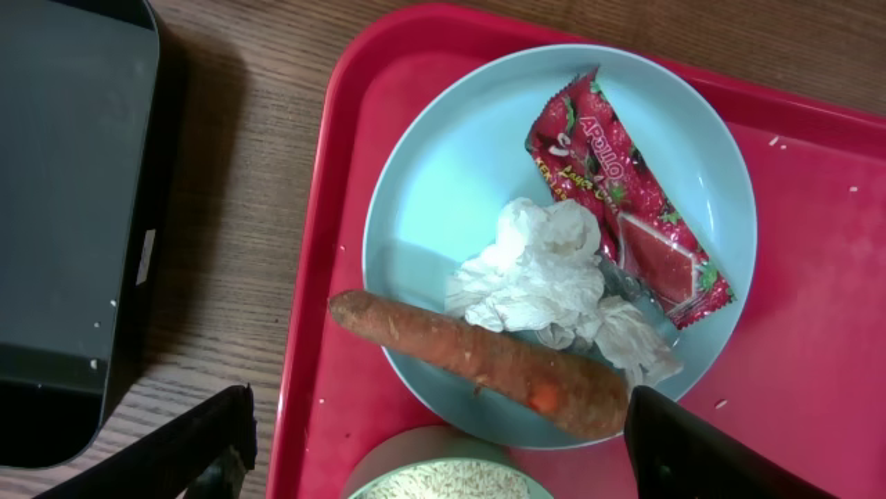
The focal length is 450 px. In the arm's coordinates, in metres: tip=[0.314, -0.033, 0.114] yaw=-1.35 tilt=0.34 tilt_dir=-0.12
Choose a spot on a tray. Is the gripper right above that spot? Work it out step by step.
Tray: at (795, 374)
Going straight down, the gripper lands at: (415, 303)
Gap right in the image ~ 0.216 m
Gap up in the image ~ -0.056 m
Image right, in the arm's axes = (cos(yaw), sin(yaw)) = (cos(-1.35), sin(-1.35)) = (0.219, -0.976)
Image up, in the arm's axes = (-sin(yaw), cos(yaw)) = (0.976, 0.219)
Move = gap right * image right + gap up * image up = 0.216 * (0.219, -0.976) + (-0.056) * (0.976, 0.219) = (-0.007, -0.223) m
Target = tip + move = (0.314, -0.033) + (-0.007, -0.223) = (0.307, -0.256) m
Length of the move = sqrt((-0.007)**2 + (-0.223)**2) = 0.223 m
Lined up (within 0.02 m)? 0.223 >= 0.02, so no
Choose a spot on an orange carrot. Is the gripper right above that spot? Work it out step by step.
Orange carrot: at (564, 386)
Going straight down, the gripper lands at: (415, 303)
Gap right in the image ~ 0.063 m
Gap up in the image ~ -0.037 m
Image right, in the arm's axes = (cos(yaw), sin(yaw)) = (cos(-1.35), sin(-1.35)) = (0.219, -0.976)
Image up, in the arm's axes = (-sin(yaw), cos(yaw)) = (0.976, 0.219)
Move = gap right * image right + gap up * image up = 0.063 * (0.219, -0.976) + (-0.037) * (0.976, 0.219) = (-0.022, -0.070) m
Target = tip + move = (0.314, -0.033) + (-0.022, -0.070) = (0.292, -0.103) m
Length of the move = sqrt((-0.022)**2 + (-0.070)**2) = 0.073 m
Lined up (within 0.02 m)? 0.073 >= 0.02, so no
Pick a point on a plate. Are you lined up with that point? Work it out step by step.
Plate: at (460, 168)
Going straight down, the gripper lands at: (415, 303)
Gap right in the image ~ 0.021 m
Gap up in the image ~ 0.055 m
Image right, in the arm's axes = (cos(yaw), sin(yaw)) = (cos(-1.35), sin(-1.35)) = (0.219, -0.976)
Image up, in the arm's axes = (-sin(yaw), cos(yaw)) = (0.976, 0.219)
Move = gap right * image right + gap up * image up = 0.021 * (0.219, -0.976) + 0.055 * (0.976, 0.219) = (0.058, -0.008) m
Target = tip + move = (0.314, -0.033) + (0.058, -0.008) = (0.372, -0.041) m
Length of the move = sqrt(0.058**2 + (-0.008)**2) = 0.059 m
Lined up (within 0.02 m)? 0.059 >= 0.02, so no
